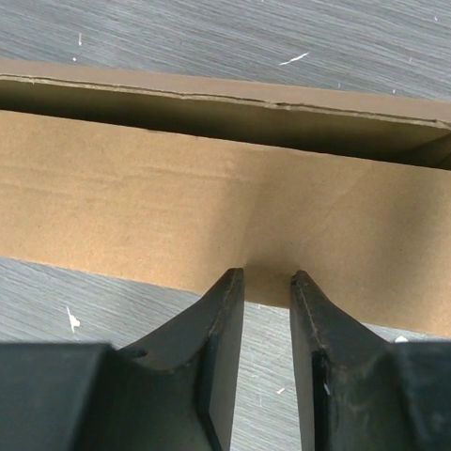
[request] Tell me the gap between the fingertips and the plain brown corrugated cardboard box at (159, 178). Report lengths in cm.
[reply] 5.5 centimetres in a straight line.
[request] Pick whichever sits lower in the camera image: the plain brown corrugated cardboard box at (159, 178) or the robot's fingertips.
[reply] The robot's fingertips are lower in the camera image.
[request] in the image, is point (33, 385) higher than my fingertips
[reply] No.
